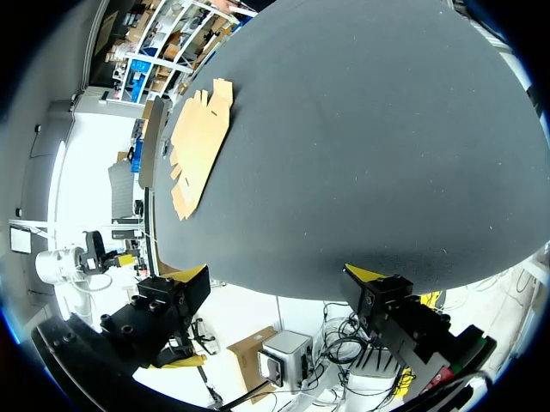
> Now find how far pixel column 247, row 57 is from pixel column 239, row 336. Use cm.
208.1 cm
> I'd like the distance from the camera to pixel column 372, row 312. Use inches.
2.4 in
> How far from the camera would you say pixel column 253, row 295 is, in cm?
132.7 cm
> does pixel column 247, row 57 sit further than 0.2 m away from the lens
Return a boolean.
true
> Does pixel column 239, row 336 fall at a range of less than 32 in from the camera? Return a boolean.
false
